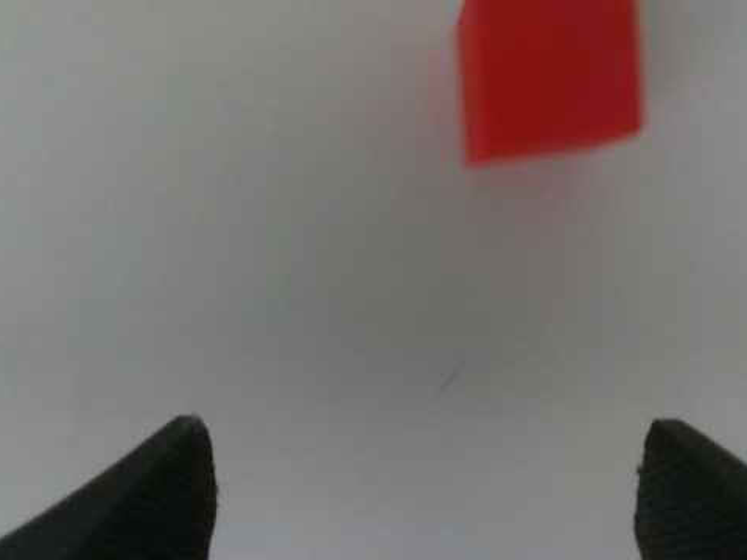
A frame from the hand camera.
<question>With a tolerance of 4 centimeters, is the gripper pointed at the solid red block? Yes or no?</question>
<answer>no</answer>
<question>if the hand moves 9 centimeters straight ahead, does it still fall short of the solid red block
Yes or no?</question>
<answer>yes</answer>
